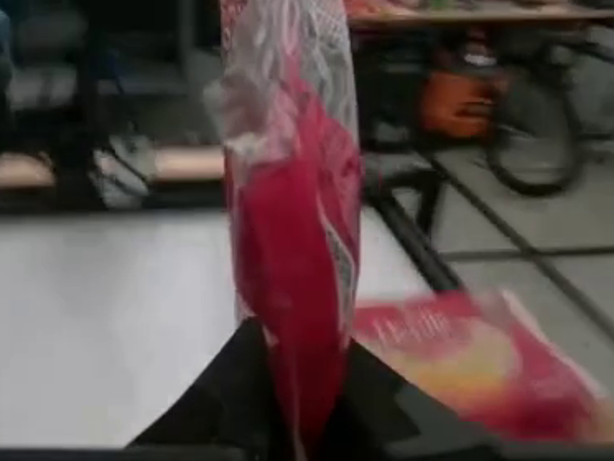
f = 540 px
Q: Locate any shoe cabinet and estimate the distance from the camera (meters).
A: not found
